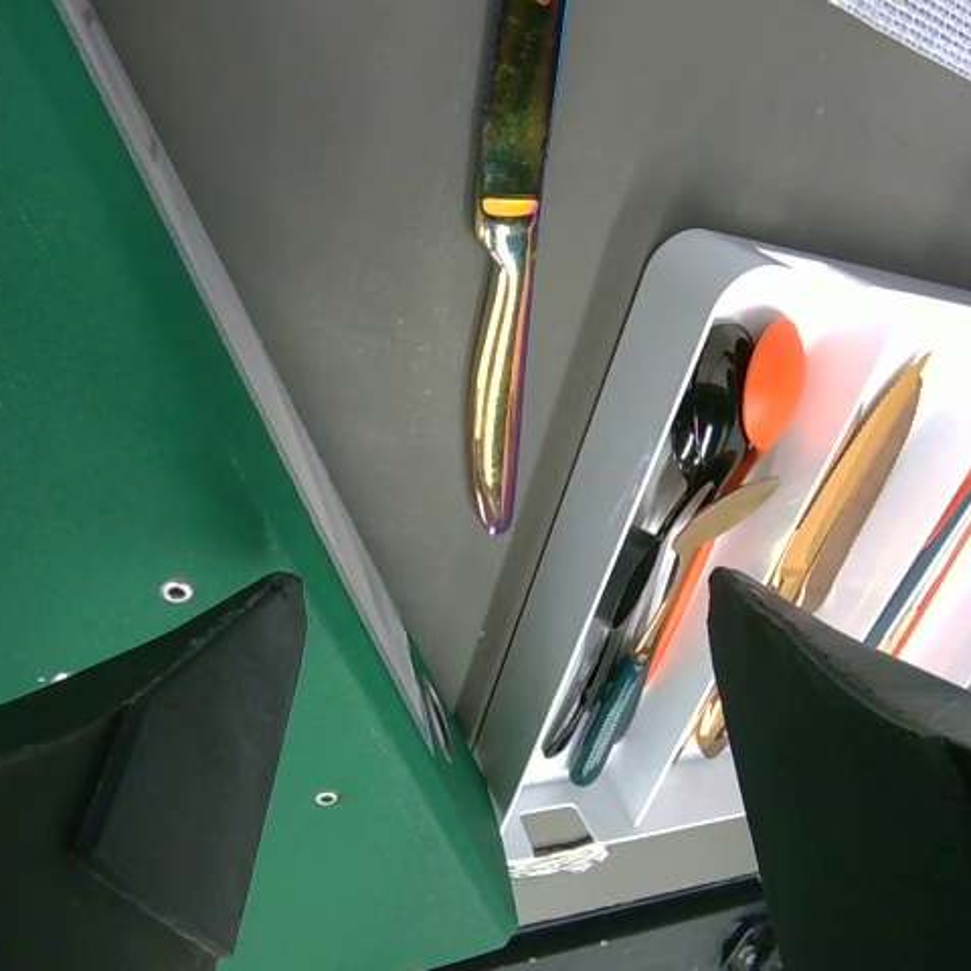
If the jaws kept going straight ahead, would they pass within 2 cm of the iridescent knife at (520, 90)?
No
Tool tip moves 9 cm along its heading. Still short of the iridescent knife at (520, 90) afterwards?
Yes
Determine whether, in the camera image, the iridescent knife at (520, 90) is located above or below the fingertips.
Above
